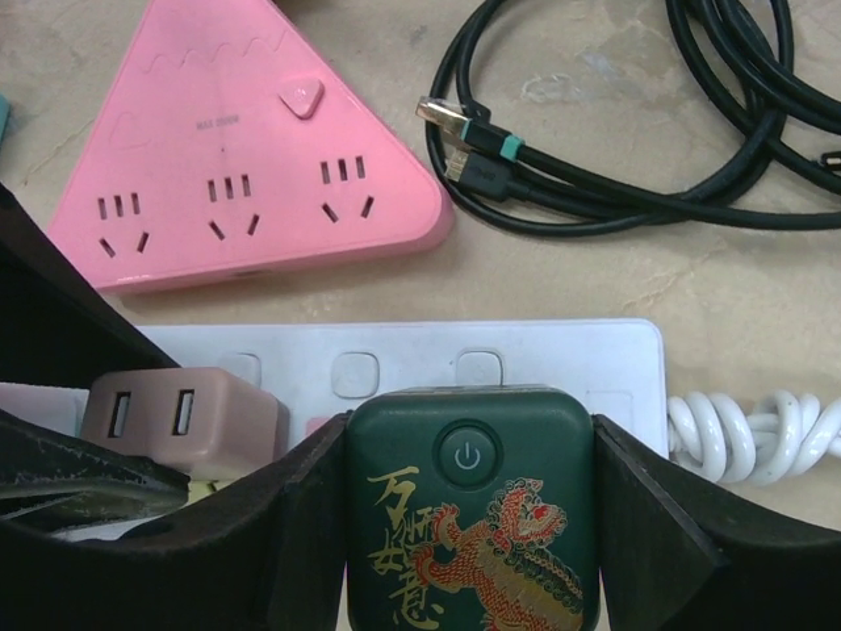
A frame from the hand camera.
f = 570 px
Q1. Is more or less of the pink triangular power strip found on the photo's left half than on its right half?
A1. More.

Q2. If the pink triangular power strip gets towed away from the middle of the image, which side goes last, left or right?
A2. Right.

